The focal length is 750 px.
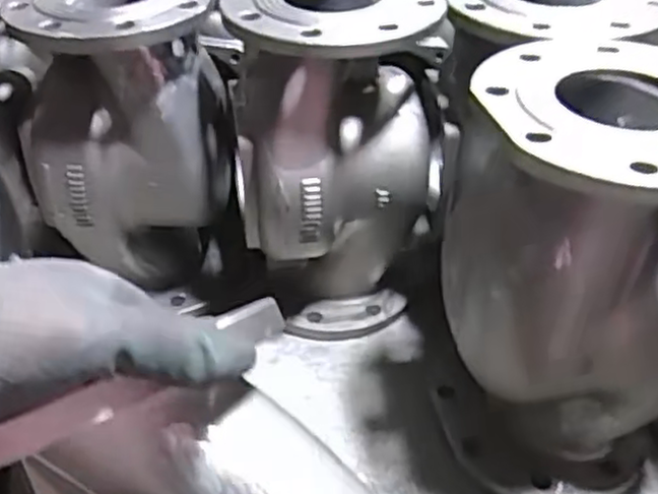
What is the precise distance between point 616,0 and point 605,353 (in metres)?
0.320

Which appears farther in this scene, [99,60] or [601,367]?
[99,60]

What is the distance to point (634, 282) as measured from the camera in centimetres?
56.2

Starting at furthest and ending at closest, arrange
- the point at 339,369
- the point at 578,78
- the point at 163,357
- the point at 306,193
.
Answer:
the point at 339,369, the point at 306,193, the point at 578,78, the point at 163,357

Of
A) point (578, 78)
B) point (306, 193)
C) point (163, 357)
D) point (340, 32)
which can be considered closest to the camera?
point (163, 357)

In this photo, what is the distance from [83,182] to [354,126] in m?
0.287

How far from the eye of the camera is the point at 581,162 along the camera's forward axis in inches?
18.96

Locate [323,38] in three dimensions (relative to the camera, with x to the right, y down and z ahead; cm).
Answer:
(-0.5, -18.1, 64.2)

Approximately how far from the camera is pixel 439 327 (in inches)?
34.04

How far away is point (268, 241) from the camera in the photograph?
77.3cm

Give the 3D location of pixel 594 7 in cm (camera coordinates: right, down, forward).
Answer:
(23.5, -21.2, 66.6)

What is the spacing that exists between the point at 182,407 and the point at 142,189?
0.484 m

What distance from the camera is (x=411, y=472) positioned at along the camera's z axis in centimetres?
72.7

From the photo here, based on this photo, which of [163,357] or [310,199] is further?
[310,199]

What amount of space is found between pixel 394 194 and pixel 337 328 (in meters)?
0.181

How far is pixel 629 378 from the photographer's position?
60.0cm

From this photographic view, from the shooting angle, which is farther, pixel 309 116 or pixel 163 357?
pixel 309 116

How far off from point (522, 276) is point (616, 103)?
0.491ft

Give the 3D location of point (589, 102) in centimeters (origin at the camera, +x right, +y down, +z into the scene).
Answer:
(19.8, -11.0, 57.3)

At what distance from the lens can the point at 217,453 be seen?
35.9cm

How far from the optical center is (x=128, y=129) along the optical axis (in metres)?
0.757

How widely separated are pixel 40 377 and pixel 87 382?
23mm

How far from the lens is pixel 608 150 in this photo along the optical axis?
489mm
